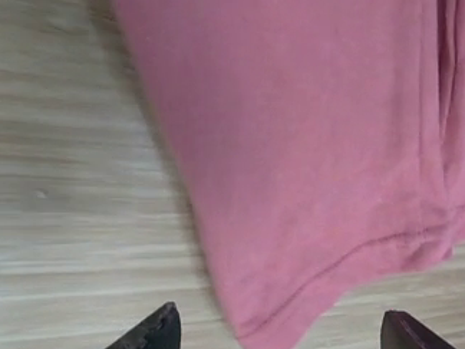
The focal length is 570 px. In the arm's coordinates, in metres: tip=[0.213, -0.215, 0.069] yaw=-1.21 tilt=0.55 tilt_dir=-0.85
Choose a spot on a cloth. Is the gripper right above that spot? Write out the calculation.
Cloth: pixel (373, 78)
Spot straight below the gripper: (197, 209)
Gap right in the image ≈ 0.068 m
Gap up in the image ≈ 0.032 m
Image right, in the arm's axes = (cos(yaw), sin(yaw)) = (cos(-1.21), sin(-1.21)) = (0.353, -0.936)
Image up, in the arm's axes = (-sin(yaw), cos(yaw)) = (0.936, 0.353)
Move = gap right × image right + gap up × image up = 0.068 × (0.353, -0.936) + 0.032 × (0.936, 0.353) = (0.054, -0.052) m
New position = tip + move = (0.213, -0.215) + (0.054, -0.052) = (0.267, -0.267) m
Length of the move = √(0.054² + (-0.052)²) = 0.075 m
Lined up (within 0.02 m)? 0.075 ≥ 0.02, so no
